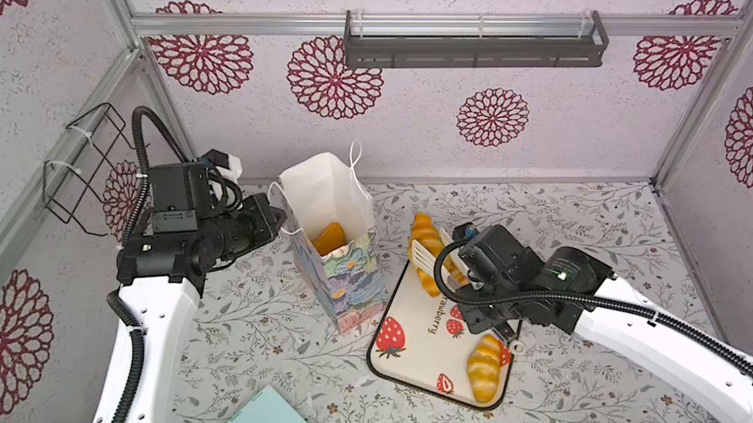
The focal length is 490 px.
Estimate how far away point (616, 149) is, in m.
1.228
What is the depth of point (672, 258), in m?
1.094
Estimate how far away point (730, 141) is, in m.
1.031
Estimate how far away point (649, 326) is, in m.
0.473
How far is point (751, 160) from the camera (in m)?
0.972
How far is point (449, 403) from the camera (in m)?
0.881
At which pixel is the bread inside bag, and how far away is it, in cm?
(332, 235), 104.2 cm
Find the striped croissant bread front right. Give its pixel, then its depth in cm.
(484, 363), 89.0 cm
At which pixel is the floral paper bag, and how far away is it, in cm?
(326, 205), 102.1 cm
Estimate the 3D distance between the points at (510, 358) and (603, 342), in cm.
44.4
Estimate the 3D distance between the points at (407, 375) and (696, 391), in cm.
54.4
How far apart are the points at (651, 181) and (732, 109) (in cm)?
28.3
